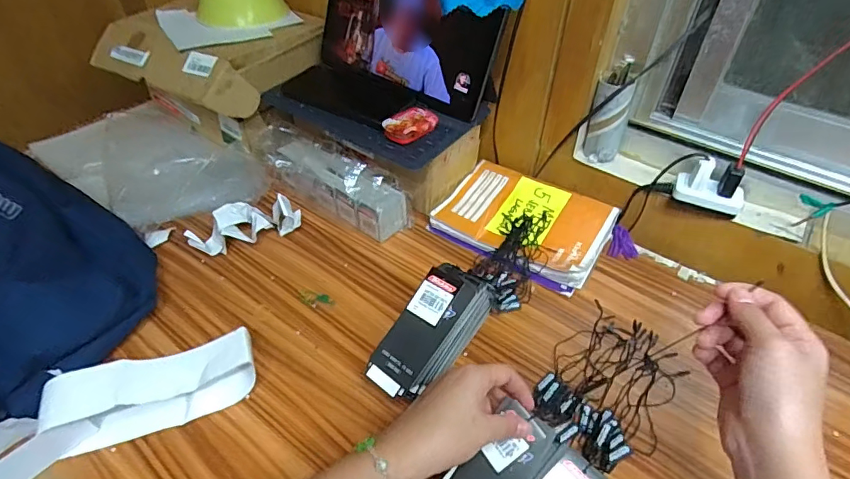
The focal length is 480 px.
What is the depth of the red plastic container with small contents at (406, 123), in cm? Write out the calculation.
Opposite edges: (386, 137), (435, 113)
True size ≈ 6.6 cm
Size in pixels = √((435 - 386)² + (137 - 113)²) = 55 px
Distance from the camera = focal length × true size / size in pixels = 480 × 6.6 / 55 = 57.6 cm
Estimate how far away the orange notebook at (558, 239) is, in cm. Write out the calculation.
Opposite edges: (453, 191), (601, 251)
True size ≈ 20.8 cm
Size in pixels = √((601 - 453)² + (251 - 191)²) = 160 px
Distance from the camera = focal length × true size / size in pixels = 480 × 20.8 / 160 = 62.4 cm
